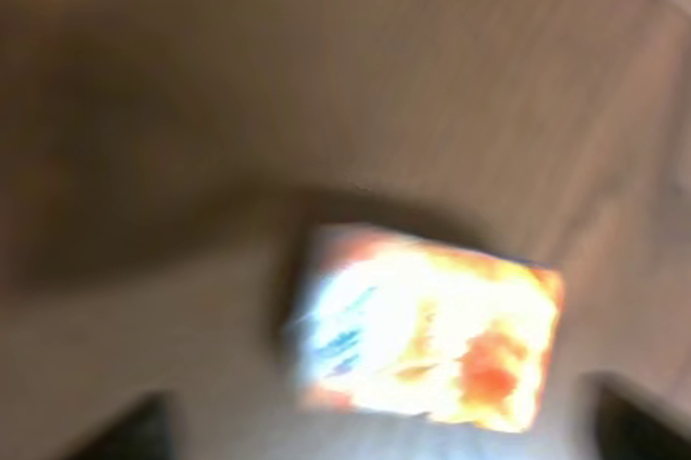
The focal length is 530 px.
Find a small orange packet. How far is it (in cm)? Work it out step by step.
Pixel: (423, 323)
Edges: (403, 414), (442, 244)
Size in the image = sqrt((442 - 403)^2 + (414 - 244)^2) = 174 px
Physical size: about 5.3 cm
Depth = focal length * physical size / size in the image = 530 * 5.3 / 174 = 16.1 cm
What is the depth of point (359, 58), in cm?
18.3
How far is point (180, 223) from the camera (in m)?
0.164
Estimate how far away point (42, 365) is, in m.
0.152
